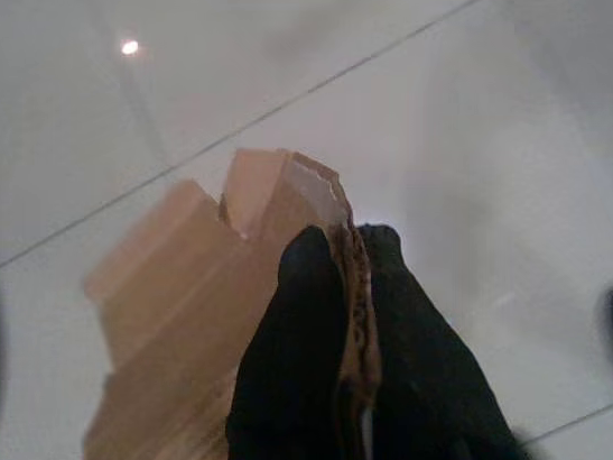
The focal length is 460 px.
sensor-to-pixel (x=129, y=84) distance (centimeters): 75
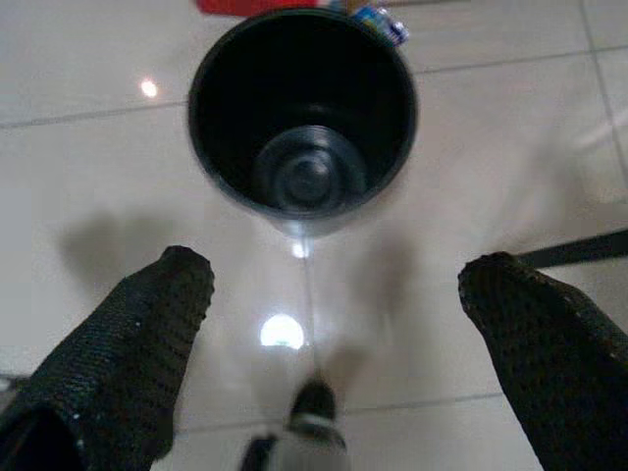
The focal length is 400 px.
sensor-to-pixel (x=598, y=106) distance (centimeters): 70
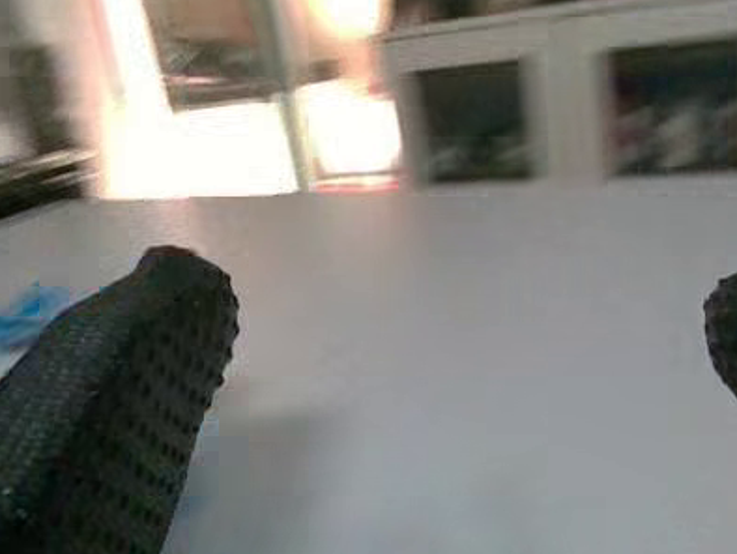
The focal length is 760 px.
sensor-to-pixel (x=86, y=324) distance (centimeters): 8
